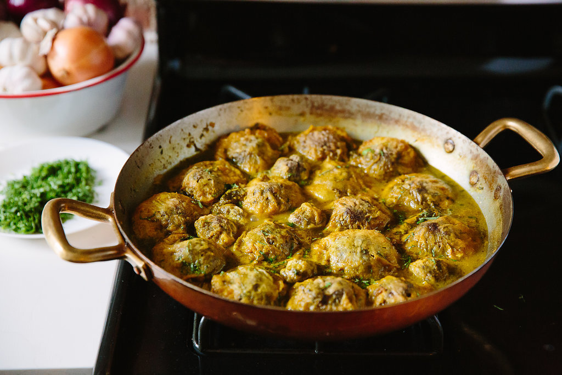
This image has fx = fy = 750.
length (the meatball near (355,254)) (meters) = 0.074
distance camera to the yellow onion near (79,55) (meters) = 0.802
gripper opening for the yellow onion near (79,55) (meters) = 0.071
